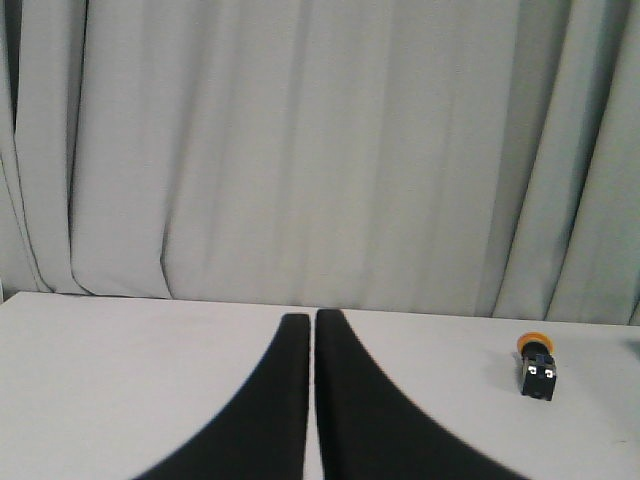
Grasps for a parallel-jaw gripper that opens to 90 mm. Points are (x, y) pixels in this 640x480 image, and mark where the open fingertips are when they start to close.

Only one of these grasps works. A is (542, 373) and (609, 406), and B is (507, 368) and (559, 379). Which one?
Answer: B

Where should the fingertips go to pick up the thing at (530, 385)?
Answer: [[508, 363], [559, 383]]

